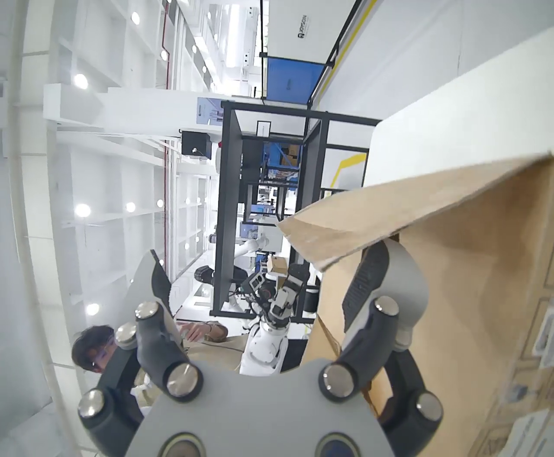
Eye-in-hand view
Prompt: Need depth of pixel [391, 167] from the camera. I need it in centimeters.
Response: Approximately 47.5 centimeters.

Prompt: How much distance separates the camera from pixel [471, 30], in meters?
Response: It's roughly 0.851 meters from the lens.

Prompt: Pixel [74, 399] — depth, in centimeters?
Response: Close to 326.0 centimeters.

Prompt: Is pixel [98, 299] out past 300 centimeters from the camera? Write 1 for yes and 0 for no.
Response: 1

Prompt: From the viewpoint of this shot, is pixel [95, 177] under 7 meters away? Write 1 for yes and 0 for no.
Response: 1

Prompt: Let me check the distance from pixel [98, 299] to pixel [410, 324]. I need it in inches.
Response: It's about 210.0 inches.

